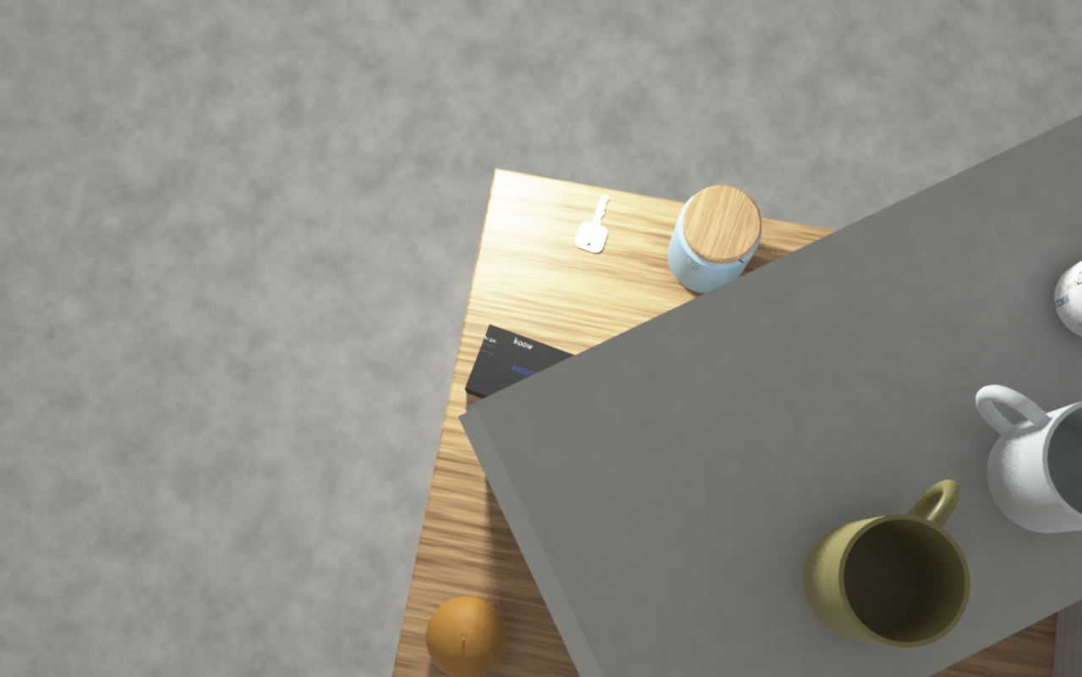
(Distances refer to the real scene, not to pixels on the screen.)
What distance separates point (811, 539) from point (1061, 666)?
0.51 metres

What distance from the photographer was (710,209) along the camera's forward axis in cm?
120.4

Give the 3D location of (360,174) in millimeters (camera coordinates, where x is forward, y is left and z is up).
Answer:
(2216, 299, 271)

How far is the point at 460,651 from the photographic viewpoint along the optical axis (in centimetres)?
119.6

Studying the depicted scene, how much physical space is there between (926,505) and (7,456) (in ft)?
5.57

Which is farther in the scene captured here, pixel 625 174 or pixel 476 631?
pixel 625 174

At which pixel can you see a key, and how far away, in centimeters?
(593,231), 133.1 centimeters

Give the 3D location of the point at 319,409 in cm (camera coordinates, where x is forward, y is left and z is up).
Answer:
(214.6, 35.5, -11.3)

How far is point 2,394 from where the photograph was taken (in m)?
2.15

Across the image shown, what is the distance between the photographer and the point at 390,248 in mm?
2193

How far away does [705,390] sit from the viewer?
34.91 inches

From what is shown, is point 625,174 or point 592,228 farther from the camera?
point 625,174

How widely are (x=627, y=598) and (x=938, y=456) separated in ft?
0.74

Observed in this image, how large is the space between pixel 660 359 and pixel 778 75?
1464mm

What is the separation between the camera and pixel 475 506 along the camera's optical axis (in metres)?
1.29

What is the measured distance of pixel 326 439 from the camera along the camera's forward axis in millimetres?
2137

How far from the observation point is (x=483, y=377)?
128.0 cm

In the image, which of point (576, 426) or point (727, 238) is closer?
point (576, 426)
